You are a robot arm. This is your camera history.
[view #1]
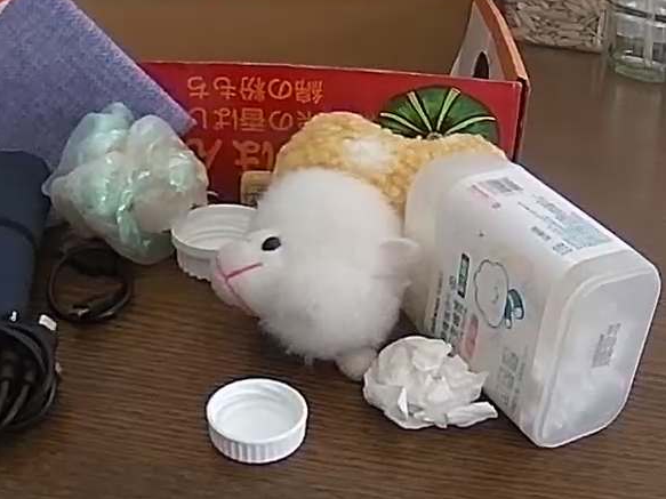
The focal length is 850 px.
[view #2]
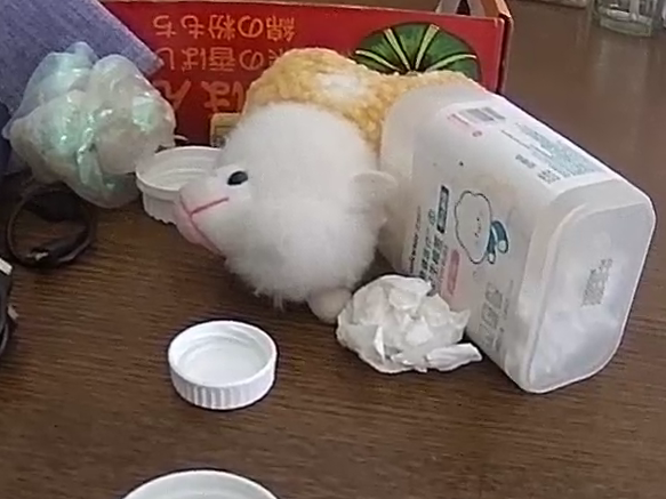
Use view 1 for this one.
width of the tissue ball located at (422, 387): 3.8 centimeters
